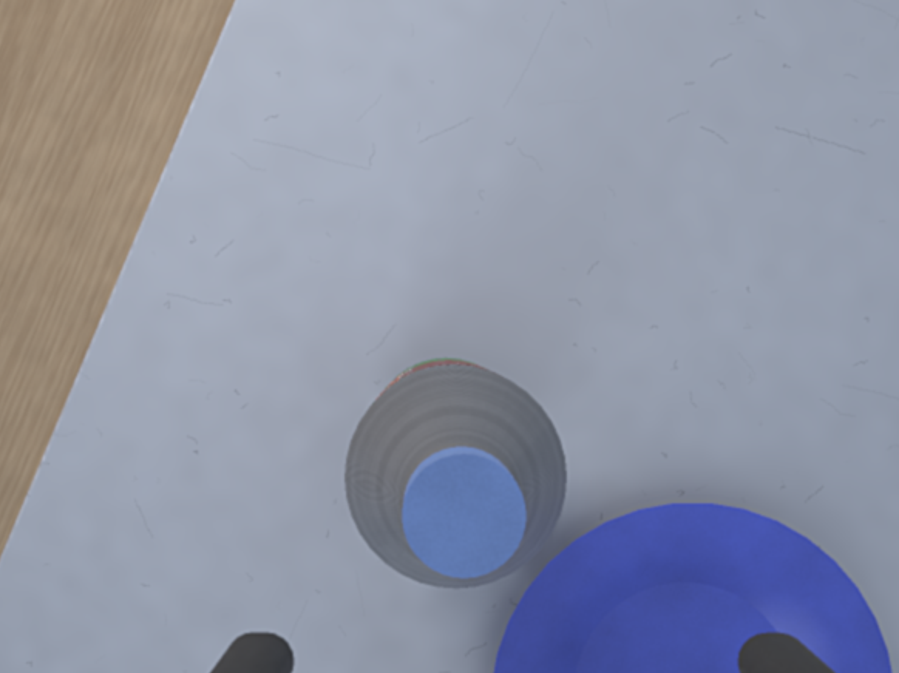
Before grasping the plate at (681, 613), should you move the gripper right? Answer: yes
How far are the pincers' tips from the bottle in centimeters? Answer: 5.3 centimeters
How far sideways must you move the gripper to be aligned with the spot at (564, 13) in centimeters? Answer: 4.1 centimeters to the right
